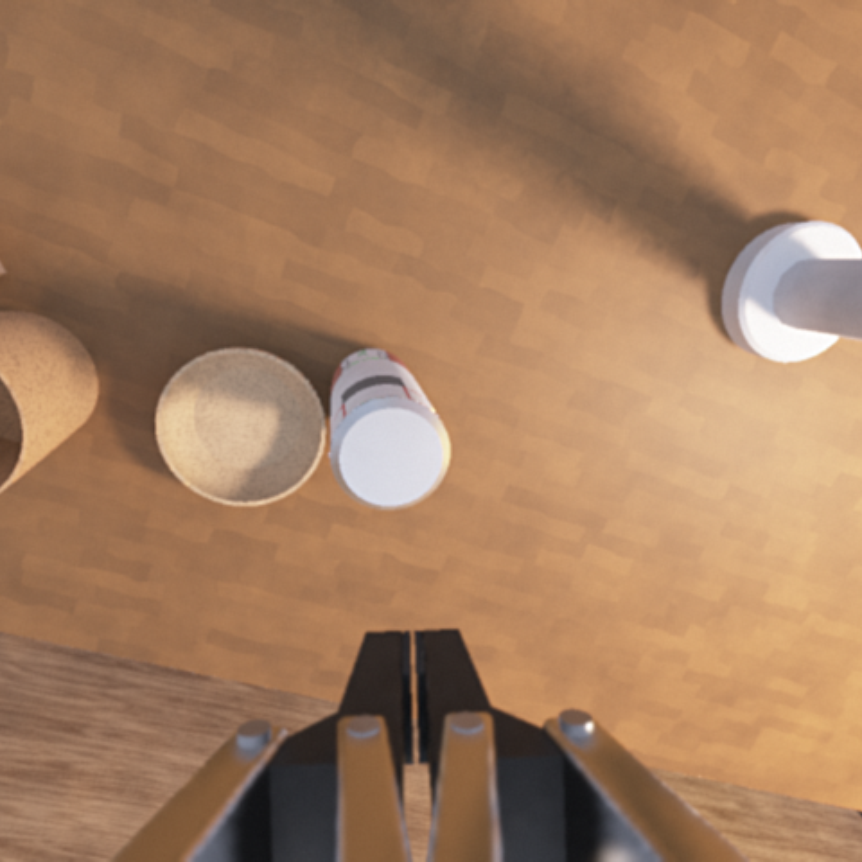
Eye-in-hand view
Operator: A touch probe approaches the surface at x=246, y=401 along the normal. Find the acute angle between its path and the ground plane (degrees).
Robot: 90
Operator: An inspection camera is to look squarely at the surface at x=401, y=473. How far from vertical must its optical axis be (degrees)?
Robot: 0
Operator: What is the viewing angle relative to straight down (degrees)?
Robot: 20
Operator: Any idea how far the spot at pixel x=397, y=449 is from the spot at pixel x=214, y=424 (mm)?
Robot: 169
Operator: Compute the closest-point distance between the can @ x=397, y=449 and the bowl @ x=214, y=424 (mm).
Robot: 6
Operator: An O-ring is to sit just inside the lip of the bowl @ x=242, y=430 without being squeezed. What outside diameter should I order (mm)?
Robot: 95
